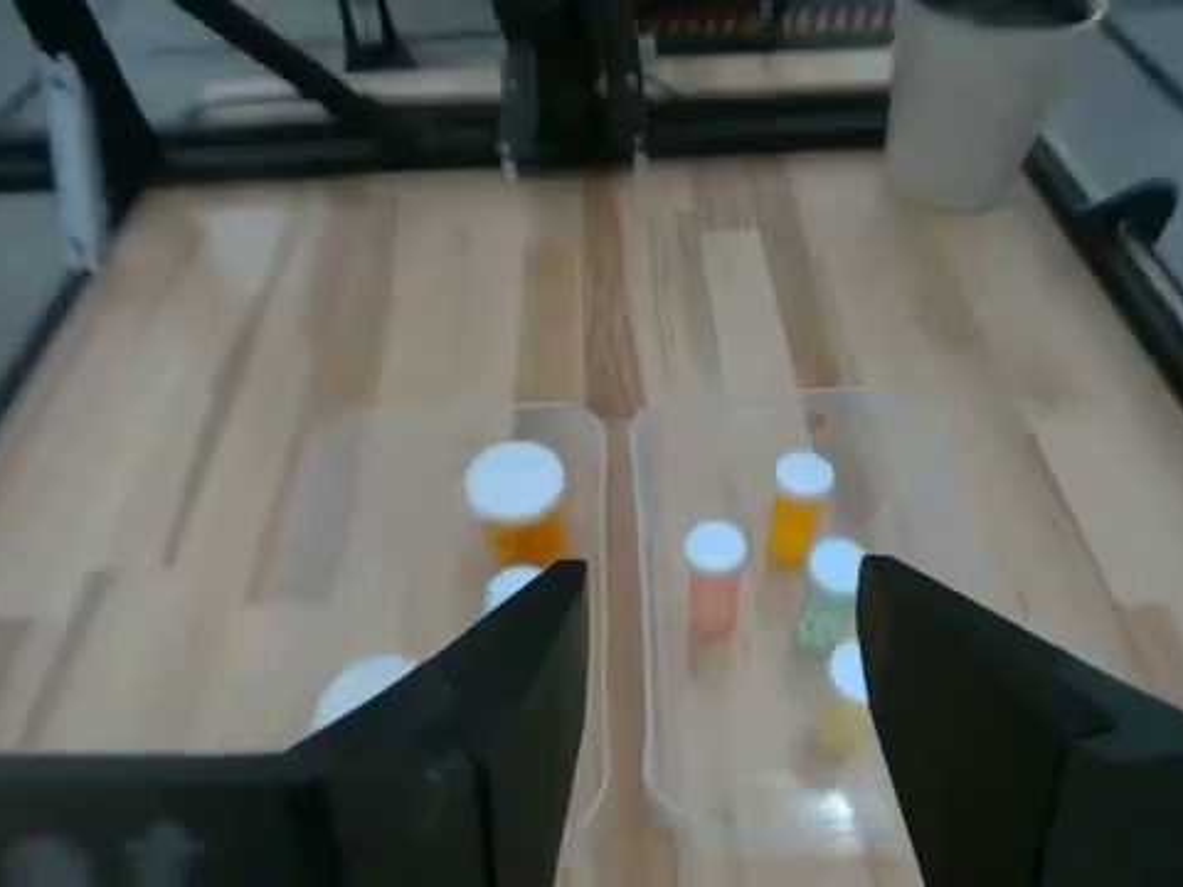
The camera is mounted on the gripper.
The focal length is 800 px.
Prompt: In normalised coordinates running from -1 at the left edge to +1 at the right edge, is the bottle located at x=802, y=466's horizontal coordinate positive or negative?
a: negative
b: positive
Response: b

Prompt: If the bottle located at x=802, y=466 had been mistakenly moved to exactly where the white cap located at x=516, y=469 is, which way would it need to go back in the image, right or left?
a: left
b: right
Response: b

